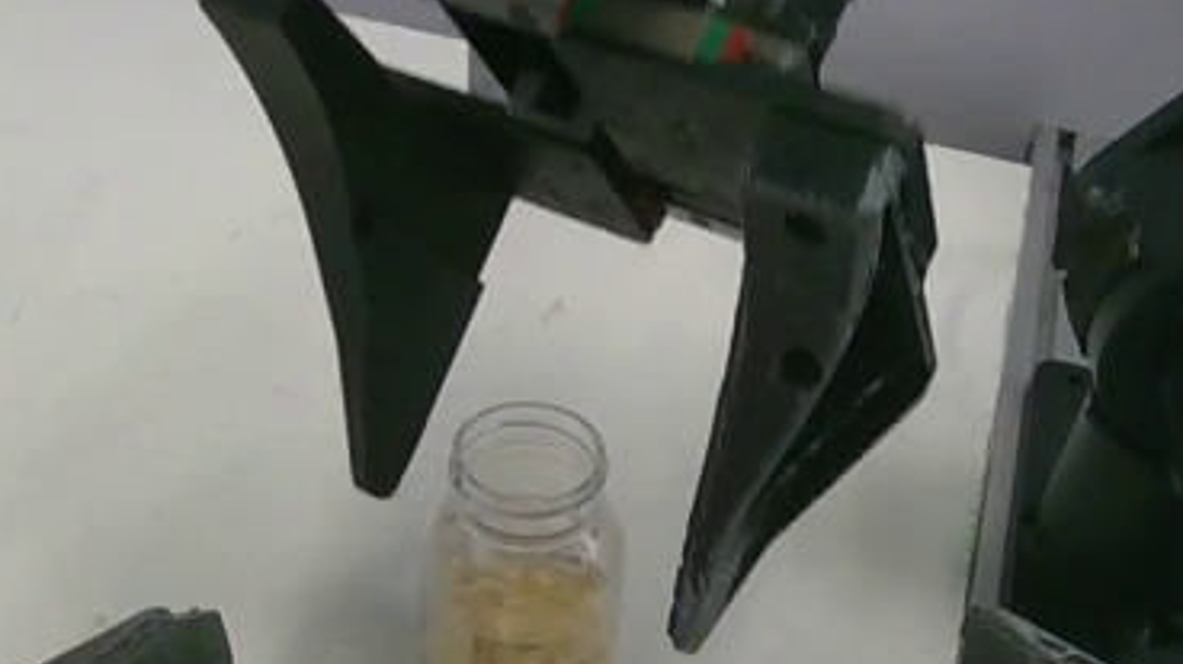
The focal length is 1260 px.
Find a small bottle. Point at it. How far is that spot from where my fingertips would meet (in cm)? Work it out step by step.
Where the fingertips would meet: at (582, 640), depth ≈ 14.9 cm
Small bottle: at (527, 540), depth ≈ 28.5 cm
Ahead = object depth - fingertip depth = 28.5 - 14.9 = 13.6 cm
Right of the fingertips ≈ -1.2 cm
Down from the fingertips ≈ -0.6 cm
Distance = sqrt(ahead^2 + right^2 + down^2) = sqrt(13.6^2 + (-1.2)^2 + (-0.6)^2) = 13.7 cm
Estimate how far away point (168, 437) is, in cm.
41.4
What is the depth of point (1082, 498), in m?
0.364
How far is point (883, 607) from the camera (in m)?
0.382
